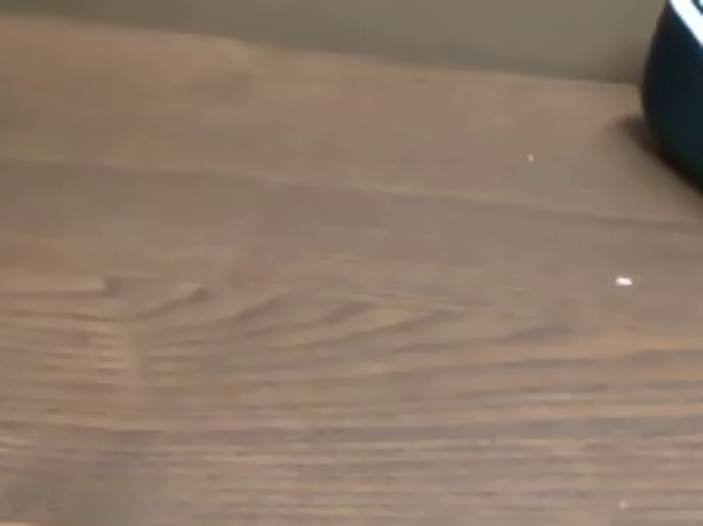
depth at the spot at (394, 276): 16.7 inches
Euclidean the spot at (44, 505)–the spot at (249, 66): 13.2 inches
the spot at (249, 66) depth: 23.1 inches
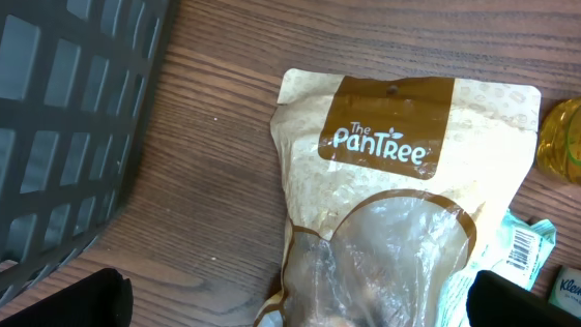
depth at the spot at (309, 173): 8.3 inches
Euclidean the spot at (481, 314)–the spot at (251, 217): 7.2 inches
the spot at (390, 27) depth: 9.5 inches
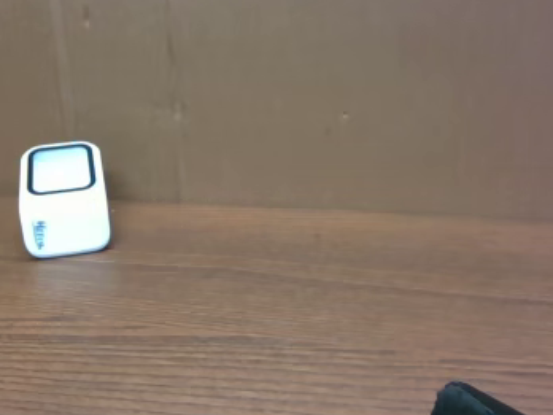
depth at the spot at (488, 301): 18.5 inches
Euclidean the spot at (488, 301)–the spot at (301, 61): 11.8 inches
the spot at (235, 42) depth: 22.3 inches
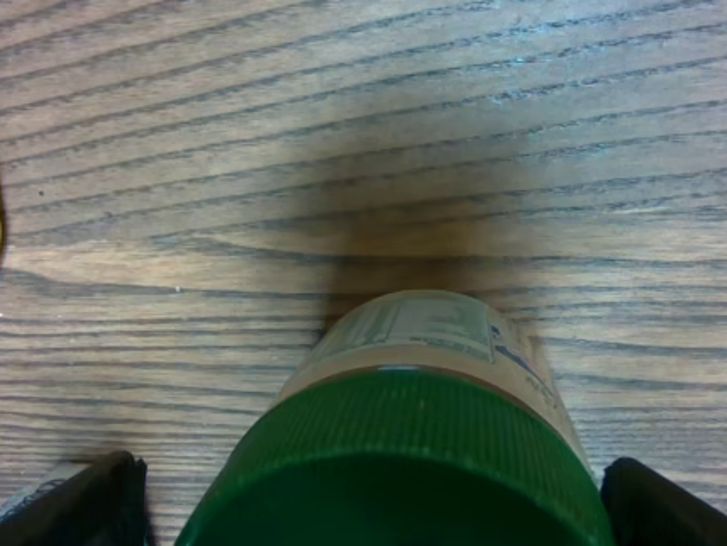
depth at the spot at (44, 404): 6.8 inches
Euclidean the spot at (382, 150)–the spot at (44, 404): 5.1 inches
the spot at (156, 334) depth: 6.3 inches
